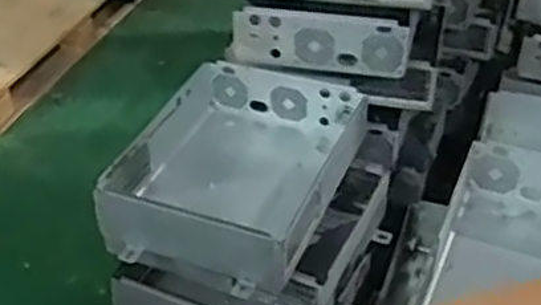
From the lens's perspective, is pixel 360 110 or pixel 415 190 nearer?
pixel 360 110

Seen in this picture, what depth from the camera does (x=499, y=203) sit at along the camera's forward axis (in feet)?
4.441

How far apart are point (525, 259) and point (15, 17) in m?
1.688

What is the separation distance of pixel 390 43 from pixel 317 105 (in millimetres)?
171

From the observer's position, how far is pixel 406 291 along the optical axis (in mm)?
1398

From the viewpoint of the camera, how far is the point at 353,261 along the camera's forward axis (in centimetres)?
135.4

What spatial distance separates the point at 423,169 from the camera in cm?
165.0

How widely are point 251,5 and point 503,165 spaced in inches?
19.74

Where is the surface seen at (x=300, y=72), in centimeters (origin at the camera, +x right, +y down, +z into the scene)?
(5.3, -14.4, 145.2)

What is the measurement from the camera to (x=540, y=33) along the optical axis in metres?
1.822

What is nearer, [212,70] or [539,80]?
[212,70]

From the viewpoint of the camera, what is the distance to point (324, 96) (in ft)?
4.781

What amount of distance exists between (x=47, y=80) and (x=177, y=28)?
0.427 metres

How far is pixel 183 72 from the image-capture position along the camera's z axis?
231.3 cm

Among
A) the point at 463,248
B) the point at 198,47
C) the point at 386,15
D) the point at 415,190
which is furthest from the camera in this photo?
the point at 198,47

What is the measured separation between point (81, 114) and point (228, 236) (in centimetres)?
115.7

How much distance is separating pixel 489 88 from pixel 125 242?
39.68 inches

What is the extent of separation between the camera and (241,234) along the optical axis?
115.2cm

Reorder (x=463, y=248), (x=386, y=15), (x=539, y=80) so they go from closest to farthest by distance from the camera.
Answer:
(x=463, y=248) → (x=386, y=15) → (x=539, y=80)

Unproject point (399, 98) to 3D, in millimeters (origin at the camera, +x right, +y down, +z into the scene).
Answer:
(243, -101, 1531)

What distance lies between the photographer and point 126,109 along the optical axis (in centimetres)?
233.5

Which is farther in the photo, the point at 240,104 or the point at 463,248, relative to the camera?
the point at 240,104

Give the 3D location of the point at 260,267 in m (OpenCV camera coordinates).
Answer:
(-0.015, 0.169, 1.183)
